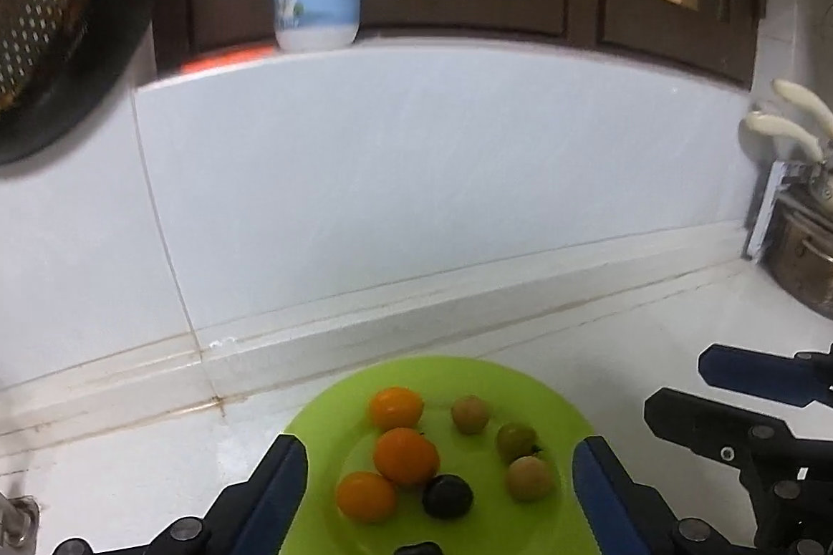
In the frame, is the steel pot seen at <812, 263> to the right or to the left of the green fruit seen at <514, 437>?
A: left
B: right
B
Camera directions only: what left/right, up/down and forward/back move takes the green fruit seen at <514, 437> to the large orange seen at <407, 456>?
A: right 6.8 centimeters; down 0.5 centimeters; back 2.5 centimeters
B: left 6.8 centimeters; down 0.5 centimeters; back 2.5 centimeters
B
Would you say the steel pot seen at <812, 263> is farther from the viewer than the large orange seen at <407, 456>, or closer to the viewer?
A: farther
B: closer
A
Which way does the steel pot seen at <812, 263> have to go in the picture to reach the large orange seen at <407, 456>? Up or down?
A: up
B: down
B
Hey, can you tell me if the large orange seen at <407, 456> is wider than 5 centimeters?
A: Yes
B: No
B
